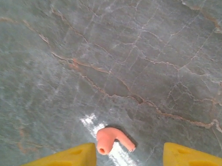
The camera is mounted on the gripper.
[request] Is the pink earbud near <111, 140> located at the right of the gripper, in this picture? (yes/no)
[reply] No.
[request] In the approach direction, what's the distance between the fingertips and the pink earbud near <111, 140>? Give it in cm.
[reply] Roughly 3.1 centimeters.
